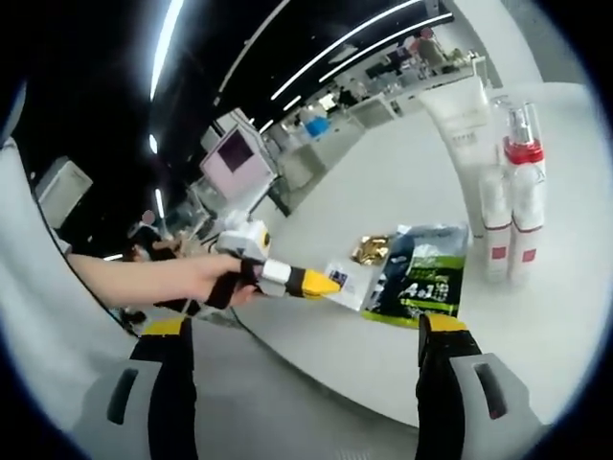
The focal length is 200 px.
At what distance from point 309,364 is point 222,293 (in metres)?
0.151

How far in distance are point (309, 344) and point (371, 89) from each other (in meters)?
4.796

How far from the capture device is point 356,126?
2.258 metres

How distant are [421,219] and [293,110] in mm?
4820

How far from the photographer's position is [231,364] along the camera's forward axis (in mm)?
237

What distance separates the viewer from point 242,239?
0.276 m

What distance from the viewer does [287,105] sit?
413.0 cm

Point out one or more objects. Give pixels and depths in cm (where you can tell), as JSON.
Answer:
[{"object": "white tube", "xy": [465, 120]}, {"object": "white table", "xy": [546, 326]}, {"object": "gold sachet", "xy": [369, 249], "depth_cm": 31.9}, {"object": "red pump collar", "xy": [517, 150]}, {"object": "flat sachet", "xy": [349, 283], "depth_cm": 25.9}, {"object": "black-and-green pouch", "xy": [421, 273], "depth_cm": 21.2}]

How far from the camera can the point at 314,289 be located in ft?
0.793

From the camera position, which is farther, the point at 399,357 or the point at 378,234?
the point at 378,234

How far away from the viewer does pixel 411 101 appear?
1687mm

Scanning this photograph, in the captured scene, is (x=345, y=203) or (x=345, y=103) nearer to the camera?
(x=345, y=203)

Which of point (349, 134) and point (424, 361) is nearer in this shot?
point (424, 361)

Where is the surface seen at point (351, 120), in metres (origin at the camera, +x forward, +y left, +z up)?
(2.250, -0.595, 1.388)

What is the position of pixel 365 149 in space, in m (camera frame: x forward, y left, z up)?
(0.794, -0.263, 0.343)

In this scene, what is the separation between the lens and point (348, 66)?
10.849 feet

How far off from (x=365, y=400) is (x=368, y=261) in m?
0.204

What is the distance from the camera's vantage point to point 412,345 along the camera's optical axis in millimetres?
158
